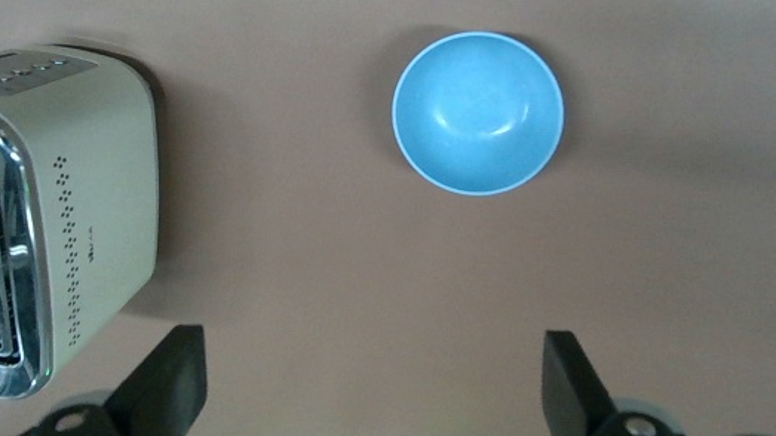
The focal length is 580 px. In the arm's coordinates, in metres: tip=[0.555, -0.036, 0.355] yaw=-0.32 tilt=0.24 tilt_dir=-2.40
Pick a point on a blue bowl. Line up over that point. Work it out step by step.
Blue bowl: at (477, 100)
Going straight down, the gripper lands at: (447, 95)
Error right in the picture ≈ 0.025 m
Error up in the picture ≈ -0.004 m
Picture right, in the arm's axes = (cos(yaw), sin(yaw)) = (cos(-0.32), sin(-0.32)) = (0.949, -0.315)
Picture up, in the arm's axes = (-sin(yaw), cos(yaw)) = (0.315, 0.949)
Move = error right × picture right + error up × picture up = 0.025 × (0.949, -0.315) + (-0.004) × (0.315, 0.949) = (0.022, -0.012) m
New position = tip + move = (0.555, -0.036) + (0.022, -0.012) = (0.577, -0.048) m
Distance to move = √(0.022² + (-0.012)²) = 0.025 m
Lined up before moving (within 0.02 m)? 0.025 ≥ 0.02, so no
